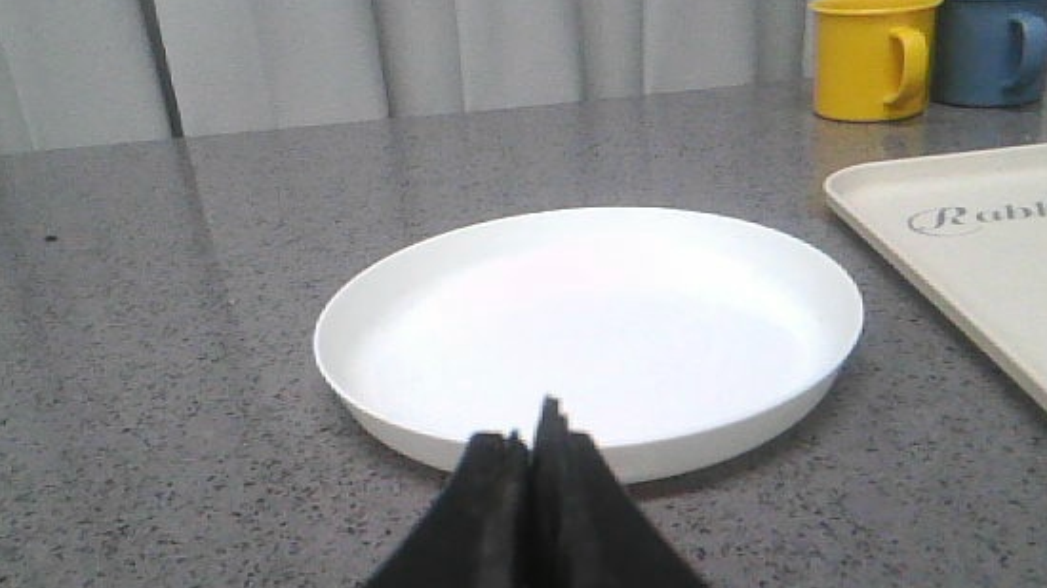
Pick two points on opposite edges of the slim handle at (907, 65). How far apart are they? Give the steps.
Actual span ≈ 4.4 cm
Opposite edges: (904, 103), (910, 29)
Apparent span = √((910 − 904)² + (103 − 29)²) = 74 px
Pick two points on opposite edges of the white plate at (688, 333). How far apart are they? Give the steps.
Actual span ≈ 17.3 cm
Opposite edges: (315, 344), (853, 344)
Apparent span = 853 − 315 = 538 px
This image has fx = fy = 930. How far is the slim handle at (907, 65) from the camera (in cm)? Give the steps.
Distance = focal length × actual span / apparent span = 930 × 4.4 / 74 = 55.3 cm
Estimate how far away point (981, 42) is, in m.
0.574
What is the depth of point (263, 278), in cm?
43.3
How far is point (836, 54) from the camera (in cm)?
57.6
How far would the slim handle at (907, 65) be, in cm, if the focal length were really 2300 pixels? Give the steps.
Distance = focal length × actual span / apparent span = 2300 × 4.4 / 74 = 136.8 cm
